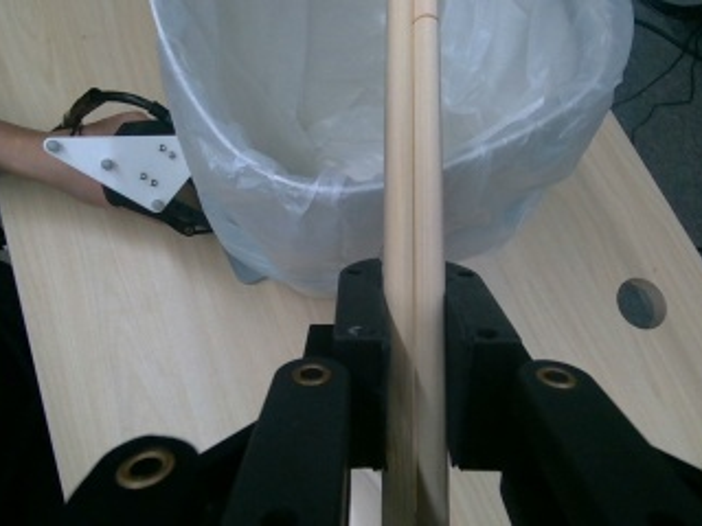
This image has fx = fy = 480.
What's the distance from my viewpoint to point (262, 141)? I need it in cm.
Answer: Estimated at 36.6cm.
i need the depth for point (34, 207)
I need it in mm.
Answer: Approximately 424mm.
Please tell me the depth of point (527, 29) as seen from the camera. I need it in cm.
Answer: Maybe 26.2cm.
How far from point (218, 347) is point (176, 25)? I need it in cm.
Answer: I'd say 26.3cm.
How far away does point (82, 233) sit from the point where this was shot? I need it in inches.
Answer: Point (82, 233) sits about 16.5in away.
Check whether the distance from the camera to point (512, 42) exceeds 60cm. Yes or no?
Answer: No
